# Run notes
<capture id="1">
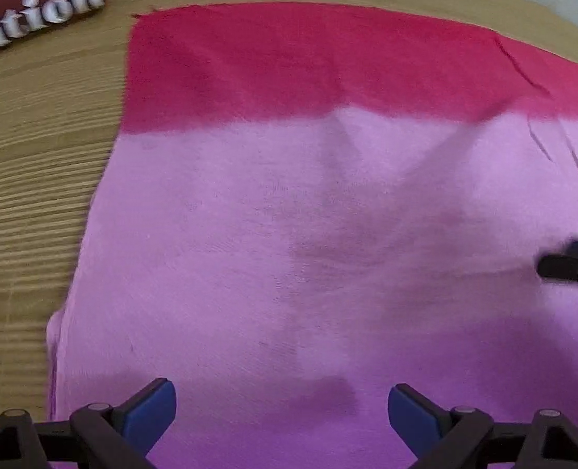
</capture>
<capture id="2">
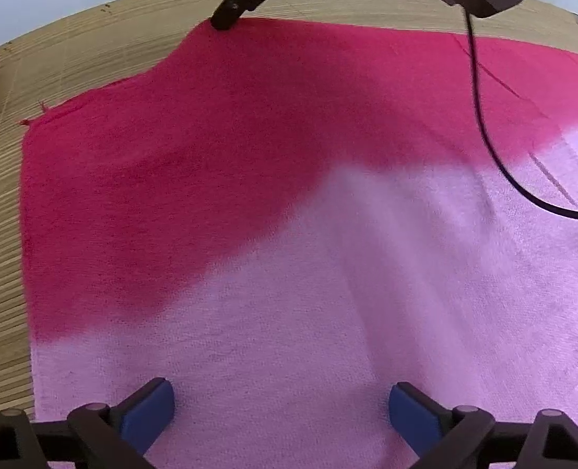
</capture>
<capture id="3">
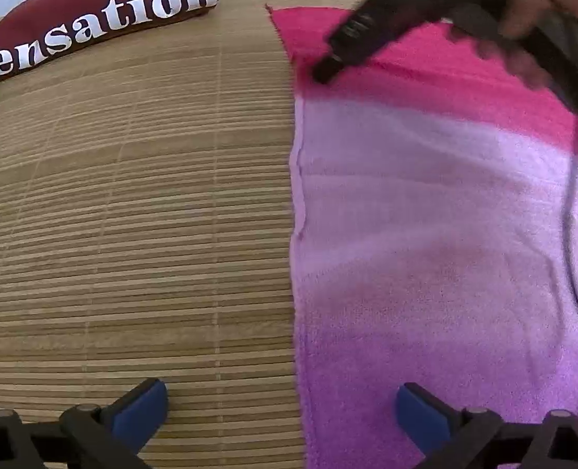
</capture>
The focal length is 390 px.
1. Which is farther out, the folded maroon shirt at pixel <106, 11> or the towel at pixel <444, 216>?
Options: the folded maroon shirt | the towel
the folded maroon shirt
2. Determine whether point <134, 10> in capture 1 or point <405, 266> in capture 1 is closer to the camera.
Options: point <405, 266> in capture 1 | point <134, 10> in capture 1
point <405, 266> in capture 1
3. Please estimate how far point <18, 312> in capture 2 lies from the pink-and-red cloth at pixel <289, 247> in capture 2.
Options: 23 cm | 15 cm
15 cm
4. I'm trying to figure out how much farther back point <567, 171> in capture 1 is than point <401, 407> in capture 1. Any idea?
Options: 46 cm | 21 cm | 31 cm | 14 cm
14 cm
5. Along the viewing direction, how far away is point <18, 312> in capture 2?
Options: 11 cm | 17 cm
17 cm
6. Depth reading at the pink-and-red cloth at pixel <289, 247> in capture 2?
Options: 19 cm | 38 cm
19 cm
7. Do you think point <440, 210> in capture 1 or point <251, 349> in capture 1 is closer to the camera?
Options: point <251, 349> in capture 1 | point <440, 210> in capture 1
point <251, 349> in capture 1
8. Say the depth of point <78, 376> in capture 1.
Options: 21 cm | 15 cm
15 cm
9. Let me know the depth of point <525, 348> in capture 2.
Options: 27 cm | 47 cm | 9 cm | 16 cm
16 cm
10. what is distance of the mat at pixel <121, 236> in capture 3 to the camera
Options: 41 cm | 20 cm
20 cm
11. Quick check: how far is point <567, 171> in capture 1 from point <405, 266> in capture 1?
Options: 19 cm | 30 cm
19 cm
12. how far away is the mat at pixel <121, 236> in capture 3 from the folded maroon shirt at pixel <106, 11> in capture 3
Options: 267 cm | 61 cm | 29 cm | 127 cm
29 cm
